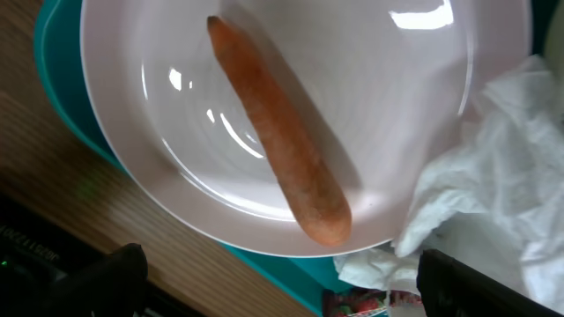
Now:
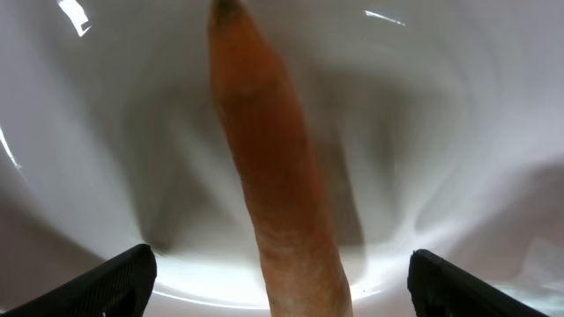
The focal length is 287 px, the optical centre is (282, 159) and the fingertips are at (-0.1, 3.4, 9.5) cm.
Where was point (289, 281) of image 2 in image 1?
[278, 158]
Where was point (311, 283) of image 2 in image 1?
[289, 157]
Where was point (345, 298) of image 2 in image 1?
[324, 178]
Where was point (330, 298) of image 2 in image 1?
[307, 171]
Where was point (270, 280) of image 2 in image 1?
[273, 164]
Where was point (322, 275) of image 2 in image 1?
[294, 152]
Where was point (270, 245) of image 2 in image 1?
[260, 135]
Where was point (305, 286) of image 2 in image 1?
[287, 160]
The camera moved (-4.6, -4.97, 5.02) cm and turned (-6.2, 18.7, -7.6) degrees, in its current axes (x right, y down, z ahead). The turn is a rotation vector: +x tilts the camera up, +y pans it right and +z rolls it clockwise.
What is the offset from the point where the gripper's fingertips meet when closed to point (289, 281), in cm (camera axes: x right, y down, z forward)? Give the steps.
Same point in image 1: (278, 158)
Lens distortion: small
Without the rotation = (278, 158) rotated by (6.2, -18.7, 7.6) degrees = (183, 119)
Disparity in y = 119 - 281 = -162 px
Pixels from centre = 119 - 159 = -40 px
Depth = (focal length * move down - pixels from centre * move ahead) / disparity = (287 * (-4.97) - (-40) * 5.02) / (-162) = (-1426.39 - (-200.8)) / (-162) = -1225.59 / (-162) = 7.6 cm
Right of the camera = (x - centre x) * depth / focal length = (289 - 282) * 7.6 / 287 = 0.2 cm
Down from the camera = (y - centre y) * depth / focal length = (281 - 159) * 7.6 / 287 = 3.2 cm
Offset = (right, down, depth) - fingertips = (0.2, 3.2, 7.6) - (-0.1, 3.4, 9.5) = (0.3, -0.2, -1.9) cm
Is that point where the fingertips would close? yes
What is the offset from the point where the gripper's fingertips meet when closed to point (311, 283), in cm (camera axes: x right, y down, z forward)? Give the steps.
Same point in image 1: (289, 157)
Lens distortion: small
Without the rotation = (289, 157) rotated by (6.2, -18.7, 7.6) degrees = (195, 119)
Disparity in y = 119 - 283 = -164 px
Pixels from centre = 119 - 159 = -40 px
Depth = (focal length * move down - pixels from centre * move ahead) / disparity = (287 * (-4.97) - (-40) * 5.02) / (-164) = (-1426.39 - (-200.8)) / (-164) = -1225.59 / (-164) = 7.5 cm
Right of the camera = (x - centre x) * depth / focal length = (311 - 282) * 7.5 / 287 = 0.8 cm
Down from the camera = (y - centre y) * depth / focal length = (283 - 159) * 7.5 / 287 = 3.2 cm
Offset = (right, down, depth) - fingertips = (0.8, 3.2, 7.5) - (-0.1, 3.4, 9.5) = (0.9, -0.2, -2.0) cm
Is that point where the fingertips would close? maybe
